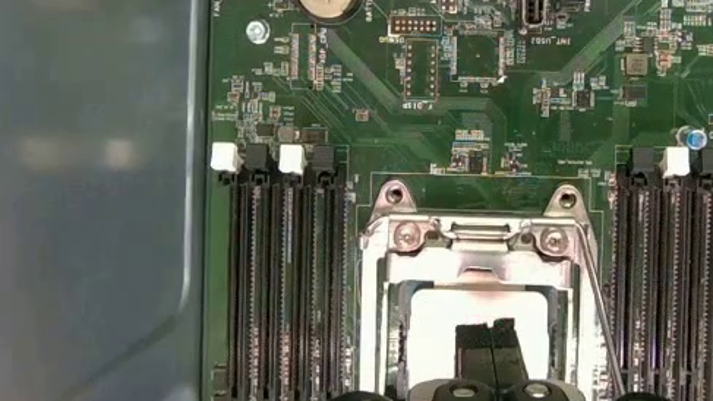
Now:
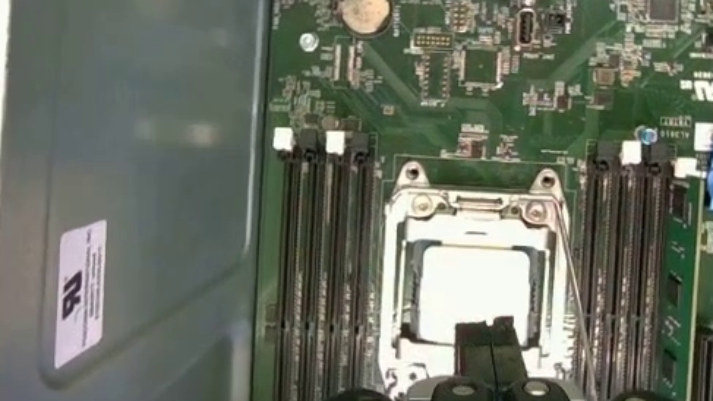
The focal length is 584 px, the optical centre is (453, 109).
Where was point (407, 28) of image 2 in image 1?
[383, 10]
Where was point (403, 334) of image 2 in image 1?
out of view
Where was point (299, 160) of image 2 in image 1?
[248, 183]
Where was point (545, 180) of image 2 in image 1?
[564, 199]
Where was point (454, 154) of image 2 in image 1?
[447, 169]
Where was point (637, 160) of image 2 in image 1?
[684, 171]
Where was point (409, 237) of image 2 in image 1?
[392, 278]
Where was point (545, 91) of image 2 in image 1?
[560, 85]
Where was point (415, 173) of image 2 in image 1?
[397, 195]
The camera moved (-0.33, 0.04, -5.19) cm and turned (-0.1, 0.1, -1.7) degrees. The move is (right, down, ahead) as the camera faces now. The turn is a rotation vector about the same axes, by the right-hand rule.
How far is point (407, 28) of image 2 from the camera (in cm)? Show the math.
Match in image 1: (383, 10)
Lens distortion: small
With the camera's turn undone = (383, 10) rotated by (0.1, -0.1, 1.7) degrees = (385, 7)
Parallax in x = 385 - 407 = -22 px
Pixels from centre = 385 - 453 = -68 px
Depth = (focal length * move right - pixels from centre * move ahead) / parallax = (584 * (-0.33) - (-68) * (-5.19)) / (-22) = (-192.72 - 352.92) / (-22) = -545.64 / (-22) = 24.8 cm
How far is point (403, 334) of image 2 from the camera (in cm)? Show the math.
Match in image 1: out of view, so can't triangulate
Depth: about 23.4 cm
